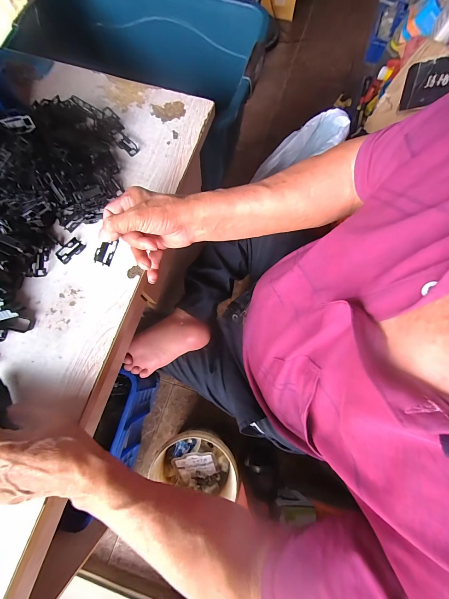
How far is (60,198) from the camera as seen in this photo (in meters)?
0.375

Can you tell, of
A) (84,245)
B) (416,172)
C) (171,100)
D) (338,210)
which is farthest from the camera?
(171,100)

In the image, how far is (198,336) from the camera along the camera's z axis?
1.730 feet

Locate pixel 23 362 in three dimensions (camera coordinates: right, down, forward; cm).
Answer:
(-26.6, 8.3, 34.5)

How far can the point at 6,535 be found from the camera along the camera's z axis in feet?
0.943

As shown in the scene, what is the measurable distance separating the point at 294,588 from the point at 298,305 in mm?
257

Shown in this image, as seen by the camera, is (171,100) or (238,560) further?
(171,100)

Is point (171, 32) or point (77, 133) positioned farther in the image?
point (171, 32)

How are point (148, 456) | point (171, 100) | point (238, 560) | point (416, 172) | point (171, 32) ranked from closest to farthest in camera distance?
point (416, 172), point (238, 560), point (171, 100), point (171, 32), point (148, 456)

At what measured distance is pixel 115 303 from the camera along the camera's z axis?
0.372 m

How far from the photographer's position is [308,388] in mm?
273

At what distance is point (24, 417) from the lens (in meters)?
0.308

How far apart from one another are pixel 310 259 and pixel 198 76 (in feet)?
2.855

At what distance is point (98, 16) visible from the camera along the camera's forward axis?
738mm

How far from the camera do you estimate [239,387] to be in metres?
0.471

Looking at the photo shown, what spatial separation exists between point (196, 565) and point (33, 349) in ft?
1.032

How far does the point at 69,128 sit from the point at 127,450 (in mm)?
932

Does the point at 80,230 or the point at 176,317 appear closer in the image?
the point at 80,230

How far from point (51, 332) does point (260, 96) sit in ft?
5.487

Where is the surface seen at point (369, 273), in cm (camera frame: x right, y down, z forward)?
(12.4, -2.2, 22.6)

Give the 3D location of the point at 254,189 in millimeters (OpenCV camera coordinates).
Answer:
(37, -135, 322)

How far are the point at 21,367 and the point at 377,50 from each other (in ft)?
7.330

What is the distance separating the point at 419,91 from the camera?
0.654m
